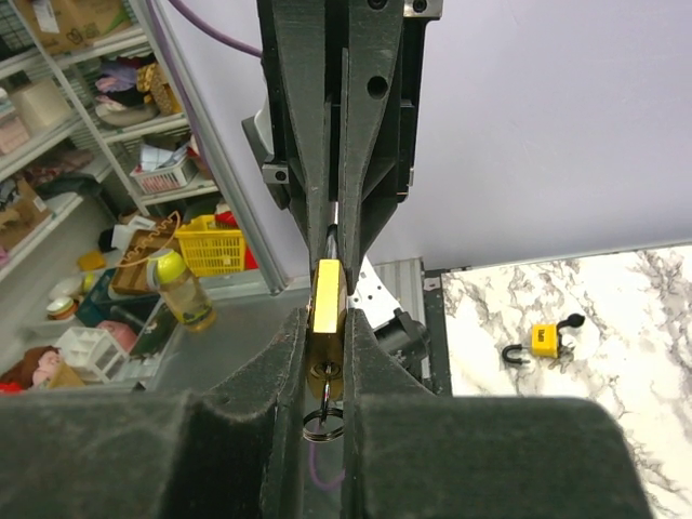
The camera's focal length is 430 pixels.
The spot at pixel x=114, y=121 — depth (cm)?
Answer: about 213.5 centimeters
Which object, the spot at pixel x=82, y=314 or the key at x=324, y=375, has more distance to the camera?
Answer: the spot at pixel x=82, y=314
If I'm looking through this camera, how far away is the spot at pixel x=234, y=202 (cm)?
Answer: about 74.8 centimeters
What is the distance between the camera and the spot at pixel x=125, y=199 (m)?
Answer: about 2.611 meters
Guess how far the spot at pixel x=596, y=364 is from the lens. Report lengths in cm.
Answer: about 58.4 centimeters
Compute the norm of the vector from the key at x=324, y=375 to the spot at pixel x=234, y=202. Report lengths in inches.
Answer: about 26.3 inches
